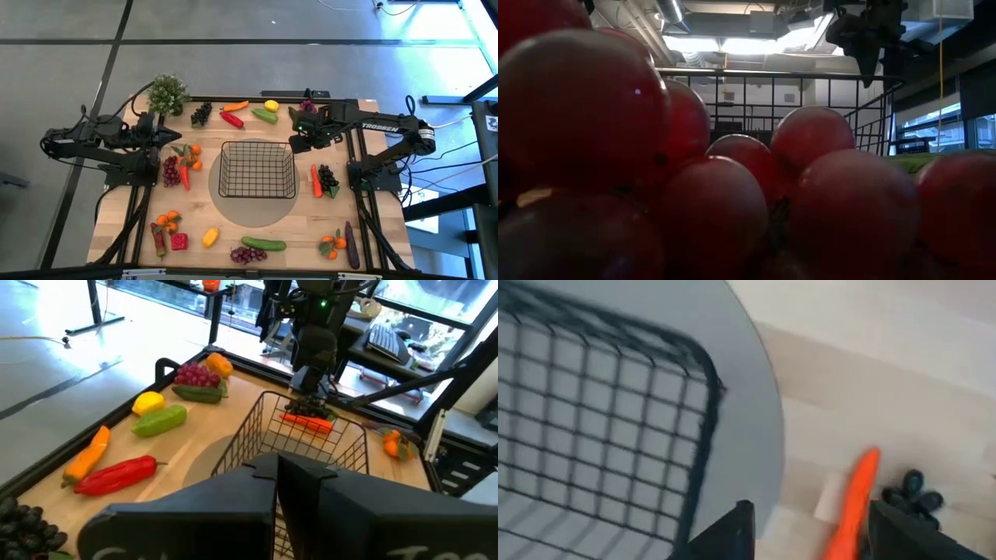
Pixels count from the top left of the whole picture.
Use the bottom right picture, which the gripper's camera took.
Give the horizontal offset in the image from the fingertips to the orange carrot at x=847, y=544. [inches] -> right: 1.7 in
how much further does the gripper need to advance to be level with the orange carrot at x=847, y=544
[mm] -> 135 mm
